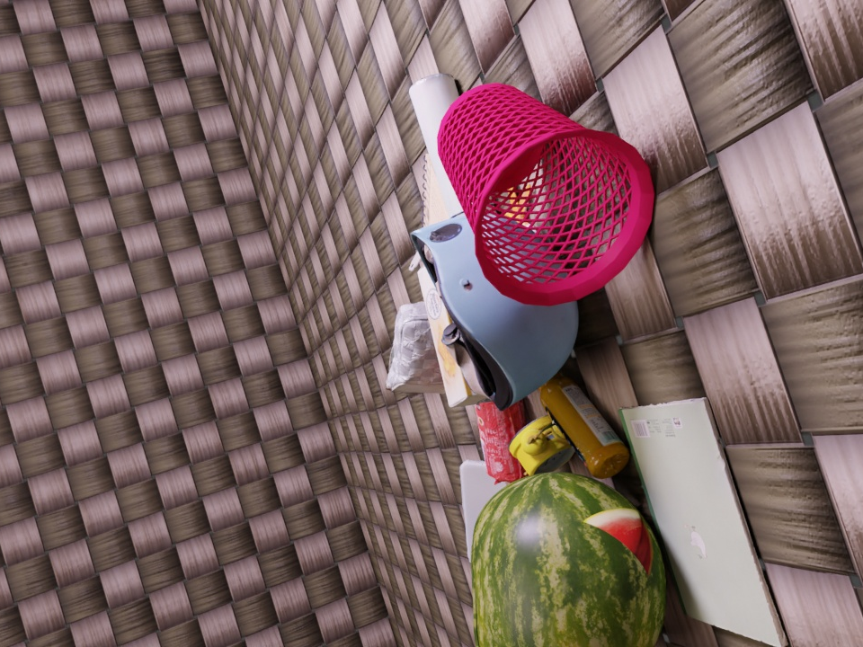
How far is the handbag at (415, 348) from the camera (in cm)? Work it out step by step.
Edge pixels: (412, 303), (415, 393)
Real size parallel to the image plane: about 14.2 cm
Size in pixels = sqrt((415 - 412)^2 + (393 - 303)^2) = 90 px
Focal length: about 820 px
Depth = focal length * real size / size in pixels = 820 * 14.2 / 90 = 129.4 cm
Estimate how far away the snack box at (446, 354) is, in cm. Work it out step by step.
Edge pixels: (419, 264), (480, 403)
Real size parallel to the image plane: about 21.4 cm
Size in pixels = sqrt((480 - 419)^2 + (403 - 264)^2) = 152 px
Depth = focal length * real size / size in pixels = 820 * 21.4 / 152 = 115.4 cm
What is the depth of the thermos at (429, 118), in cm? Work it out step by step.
Edge pixels: (420, 78), (460, 212)
Real size parallel to the image plane: about 19.3 cm
Size in pixels = sqrt((460 - 420)^2 + (212 - 78)^2) = 140 px
Depth = focal length * real size / size in pixels = 820 * 19.3 / 140 = 113.0 cm
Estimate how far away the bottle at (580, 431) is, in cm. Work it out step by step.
Edge pixels: (548, 381), (618, 473)
Real size parallel to the image plane: about 14.5 cm
Size in pixels = sqrt((618 - 548)^2 + (473 - 381)^2) = 116 px
Depth = focal length * real size / size in pixels = 820 * 14.5 / 116 = 102.5 cm
